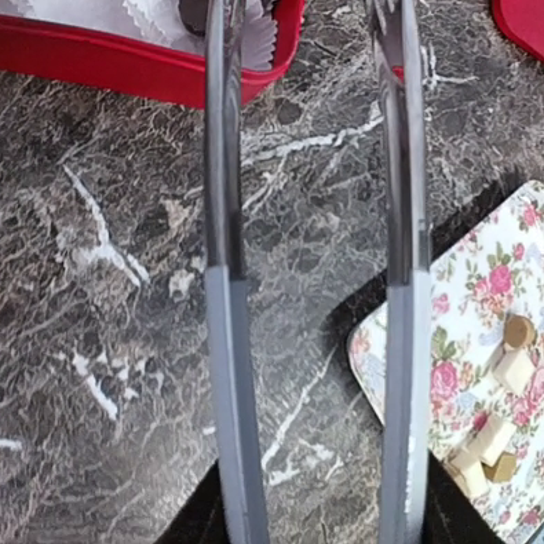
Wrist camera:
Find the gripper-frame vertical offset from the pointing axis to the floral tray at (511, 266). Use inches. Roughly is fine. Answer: down 3 inches
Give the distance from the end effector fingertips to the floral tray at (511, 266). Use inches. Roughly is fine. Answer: ~11 inches
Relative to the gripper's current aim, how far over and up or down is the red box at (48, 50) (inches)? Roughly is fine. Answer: left 5 inches, up 3 inches
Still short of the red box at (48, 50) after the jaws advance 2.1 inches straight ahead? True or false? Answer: true
